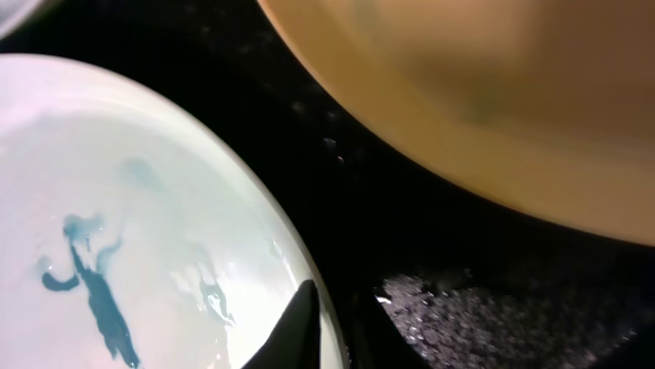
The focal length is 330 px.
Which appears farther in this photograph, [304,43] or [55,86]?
[55,86]

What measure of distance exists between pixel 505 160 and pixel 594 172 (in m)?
0.016

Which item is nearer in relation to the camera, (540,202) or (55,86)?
(540,202)

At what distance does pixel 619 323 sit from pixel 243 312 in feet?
0.347

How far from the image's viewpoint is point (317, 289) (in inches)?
3.74

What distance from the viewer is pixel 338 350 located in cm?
9.6

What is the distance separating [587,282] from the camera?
87mm

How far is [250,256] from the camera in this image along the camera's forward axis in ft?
0.325

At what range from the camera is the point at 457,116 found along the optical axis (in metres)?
0.074

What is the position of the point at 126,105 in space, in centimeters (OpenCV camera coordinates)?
(-5.8, -2.3, 9.7)

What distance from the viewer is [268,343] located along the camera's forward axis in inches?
2.43

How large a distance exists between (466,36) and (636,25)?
29 mm

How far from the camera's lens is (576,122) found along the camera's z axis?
6.9cm

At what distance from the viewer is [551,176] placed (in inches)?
2.54

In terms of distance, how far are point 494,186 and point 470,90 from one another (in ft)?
0.084

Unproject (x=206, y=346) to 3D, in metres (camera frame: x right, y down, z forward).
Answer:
(-0.039, 0.054, 0.110)

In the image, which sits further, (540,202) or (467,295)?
(467,295)
